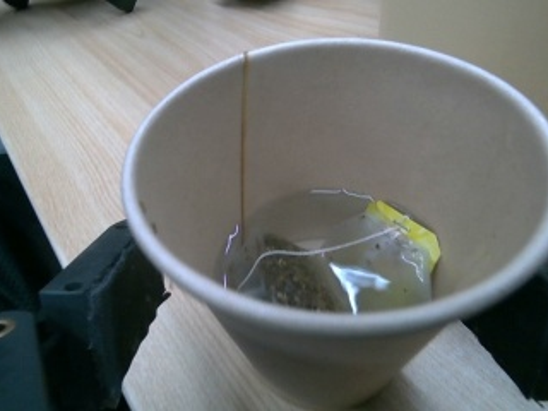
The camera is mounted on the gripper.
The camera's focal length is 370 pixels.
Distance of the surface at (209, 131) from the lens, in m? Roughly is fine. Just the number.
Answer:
0.08
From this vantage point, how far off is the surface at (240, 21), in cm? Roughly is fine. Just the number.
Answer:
30
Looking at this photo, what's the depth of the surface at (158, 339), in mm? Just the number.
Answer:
126
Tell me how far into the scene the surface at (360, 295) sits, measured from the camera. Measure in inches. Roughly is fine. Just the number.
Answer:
3
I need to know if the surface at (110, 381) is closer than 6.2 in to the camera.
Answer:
yes
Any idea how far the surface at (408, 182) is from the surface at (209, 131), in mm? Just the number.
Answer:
47
